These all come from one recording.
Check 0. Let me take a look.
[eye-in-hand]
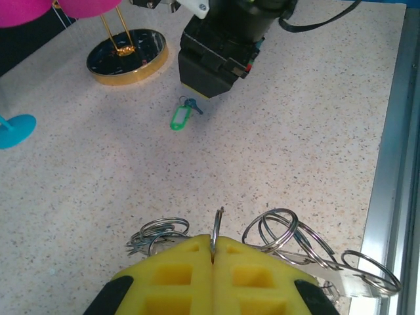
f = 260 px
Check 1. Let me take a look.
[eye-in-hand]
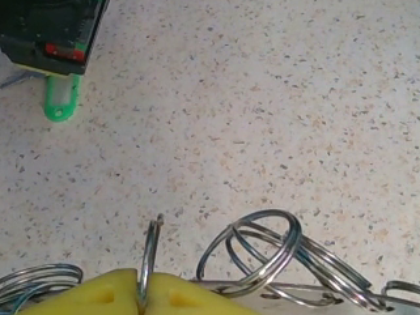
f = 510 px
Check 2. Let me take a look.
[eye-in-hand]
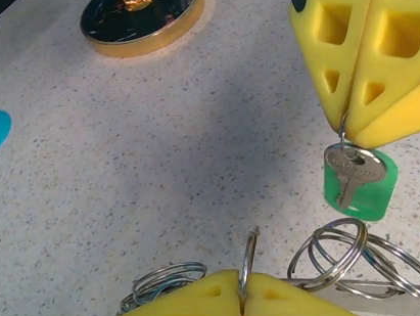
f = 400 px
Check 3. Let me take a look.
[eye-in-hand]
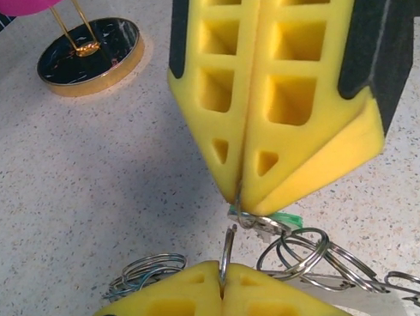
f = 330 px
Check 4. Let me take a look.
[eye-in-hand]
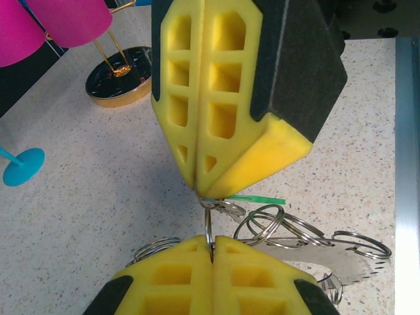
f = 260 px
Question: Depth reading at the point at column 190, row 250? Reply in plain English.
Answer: By my estimate, the point at column 190, row 250 is 8.0 cm from the camera.

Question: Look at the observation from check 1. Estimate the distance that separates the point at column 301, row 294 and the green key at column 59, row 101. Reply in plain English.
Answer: The green key at column 59, row 101 lies at a distance from the point at column 301, row 294 of about 24.6 cm.

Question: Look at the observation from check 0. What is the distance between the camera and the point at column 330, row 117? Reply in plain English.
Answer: The range from the camera to the point at column 330, row 117 is 34.1 cm.

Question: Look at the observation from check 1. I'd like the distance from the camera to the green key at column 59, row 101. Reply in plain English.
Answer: The green key at column 59, row 101 appears at a camera distance of 32.0 cm.

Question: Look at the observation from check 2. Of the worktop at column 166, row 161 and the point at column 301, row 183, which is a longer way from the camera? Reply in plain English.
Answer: From the camera's viewpoint, the farther of the worktop at column 166, row 161 and the point at column 301, row 183 is the worktop at column 166, row 161.

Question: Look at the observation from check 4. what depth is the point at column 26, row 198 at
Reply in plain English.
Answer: The distance from the camera to the point at column 26, row 198 is 38.1 cm.

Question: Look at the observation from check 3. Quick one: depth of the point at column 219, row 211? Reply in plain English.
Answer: The estimated depth of the point at column 219, row 211 from the camera is 30.7 cm.

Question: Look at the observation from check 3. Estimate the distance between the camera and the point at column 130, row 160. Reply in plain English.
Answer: Relative to the camera, the point at column 130, row 160 sits at a depth of 36.7 cm.

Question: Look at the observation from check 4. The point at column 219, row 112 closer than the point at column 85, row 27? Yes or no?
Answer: Yes.

